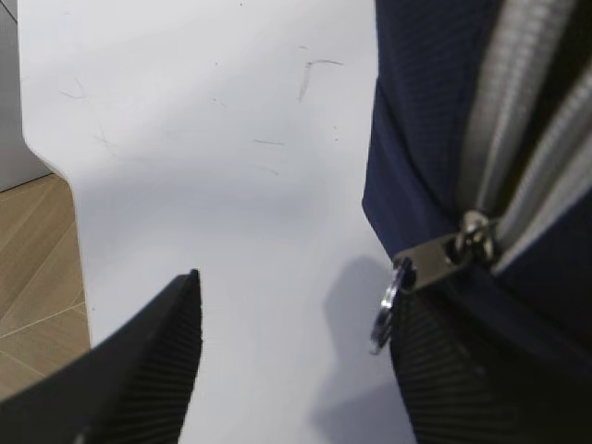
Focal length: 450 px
What's the extra depth of the spot at pixel (104,332) beyond the spot at pixel (495,425)? Don't use digits.
Answer: Five inches.
the depth at the spot at pixel (309,149)? Don't use digits.
Answer: Nine inches.
Camera distance of the spot at pixel (68,224)? Don't use digits.
Answer: Forty-seven inches.
Can you see whether the spot at pixel (549,190) or the spot at pixel (278,77) is farther from the camera?
Answer: The spot at pixel (278,77).
